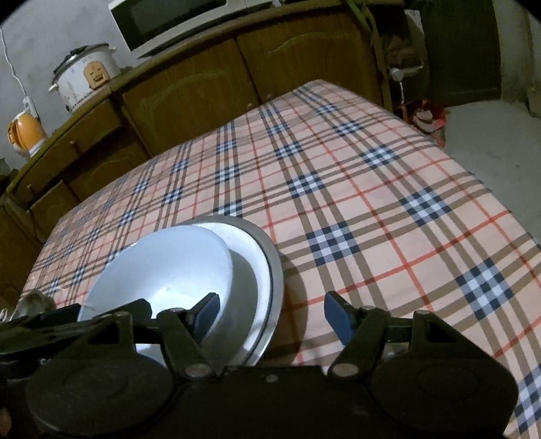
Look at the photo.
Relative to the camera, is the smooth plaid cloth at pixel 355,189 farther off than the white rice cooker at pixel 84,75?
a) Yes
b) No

b)

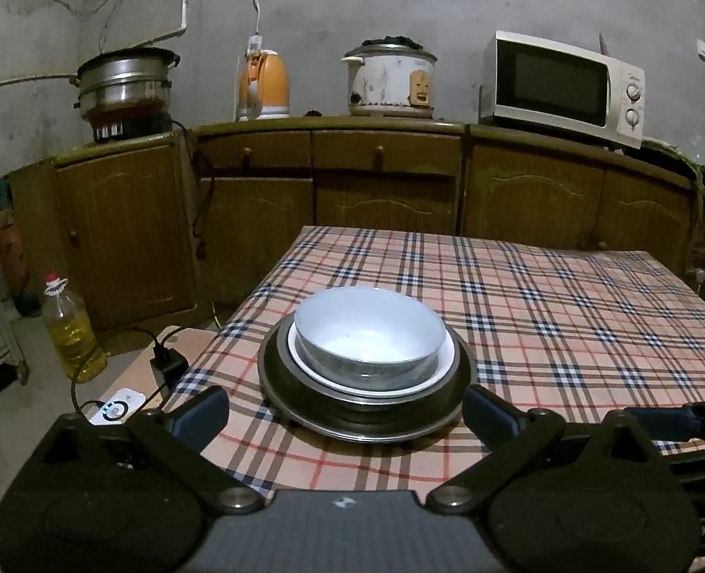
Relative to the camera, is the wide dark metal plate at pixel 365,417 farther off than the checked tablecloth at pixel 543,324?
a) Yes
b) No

b)

